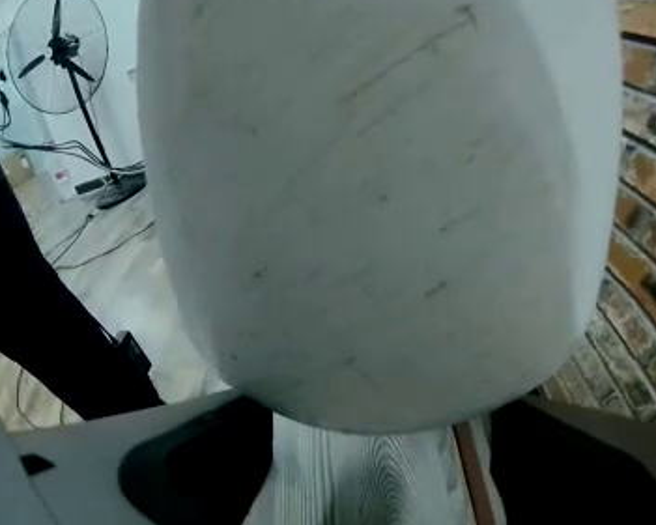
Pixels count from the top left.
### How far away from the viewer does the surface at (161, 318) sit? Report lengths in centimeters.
95.3

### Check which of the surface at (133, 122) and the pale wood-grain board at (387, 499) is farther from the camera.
surface at (133, 122)

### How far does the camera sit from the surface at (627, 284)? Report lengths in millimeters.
246

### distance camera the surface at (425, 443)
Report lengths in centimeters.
25.5

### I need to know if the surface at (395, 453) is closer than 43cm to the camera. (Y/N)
Y

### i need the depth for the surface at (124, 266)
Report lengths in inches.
48.3

